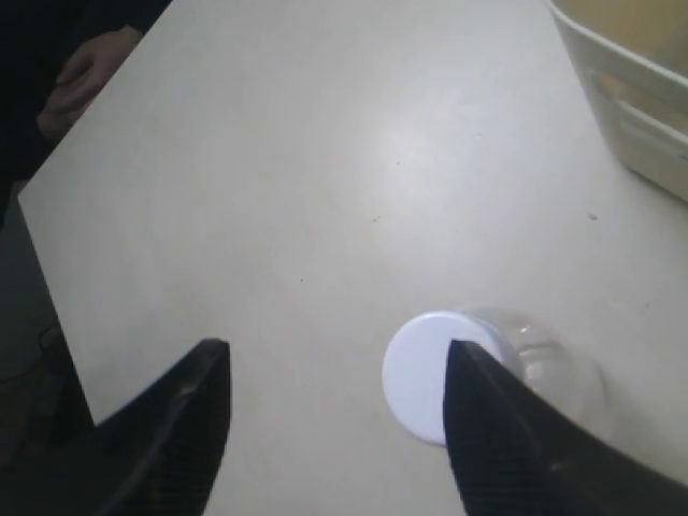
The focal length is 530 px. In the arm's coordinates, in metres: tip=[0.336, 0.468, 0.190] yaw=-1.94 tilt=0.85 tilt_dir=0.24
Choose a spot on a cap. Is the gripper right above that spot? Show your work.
Cap: pixel (421, 375)
Where the gripper would land: (418, 383)
Gap right in the picture ≈ 0.001 m
Gap up in the picture ≈ 0.003 m
Picture right, in the arm's axes = (cos(yaw), sin(yaw)) = (cos(-1.94), sin(-1.94)) = (-0.361, -0.933)
Picture up, in the arm's axes = (-sin(yaw), cos(yaw)) = (0.933, -0.361)
Move = gap right * picture right + gap up * picture up = 0.001 * (-0.361, -0.933) + 0.003 * (0.933, -0.361) = (0.002, -0.002) m
New position = tip + move = (0.336, 0.468) + (0.002, -0.002) = (0.338, 0.466) m
Length of the move = sqrt(0.002^2 + (-0.002)^2) = 0.003 m
Lined up (within 0.02 m)? 0.003 < 0.02, so yes
